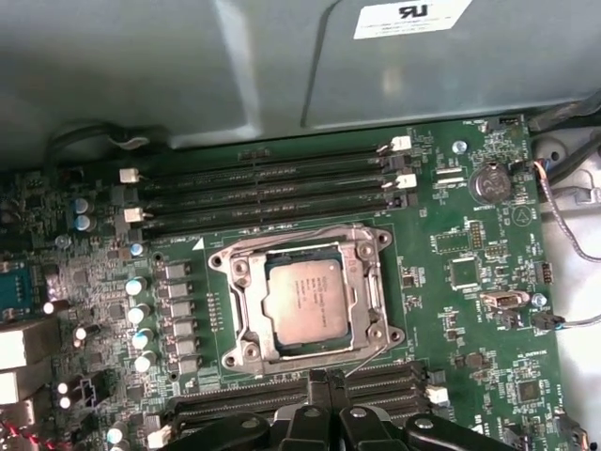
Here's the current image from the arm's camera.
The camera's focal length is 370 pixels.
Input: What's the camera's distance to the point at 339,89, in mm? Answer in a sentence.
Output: The range from the camera to the point at 339,89 is 154 mm.
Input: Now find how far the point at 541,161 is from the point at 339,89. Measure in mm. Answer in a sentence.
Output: The real-world distance between the point at 339,89 and the point at 541,161 is approximately 125 mm.
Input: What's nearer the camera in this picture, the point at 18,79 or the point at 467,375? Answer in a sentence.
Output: In the comparison between the point at 18,79 and the point at 467,375, the closer to the camera is the point at 18,79.
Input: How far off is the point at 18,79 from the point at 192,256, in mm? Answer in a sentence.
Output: The estimated distance from the point at 18,79 to the point at 192,256 is 113 mm.
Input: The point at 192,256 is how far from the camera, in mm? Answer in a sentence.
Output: The depth at the point at 192,256 is 206 mm.
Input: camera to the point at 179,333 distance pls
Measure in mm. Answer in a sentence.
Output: Seen from the camera, the point at 179,333 lies at a depth of 198 mm.
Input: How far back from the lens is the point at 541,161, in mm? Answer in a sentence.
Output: Seen from the camera, the point at 541,161 lies at a depth of 199 mm.
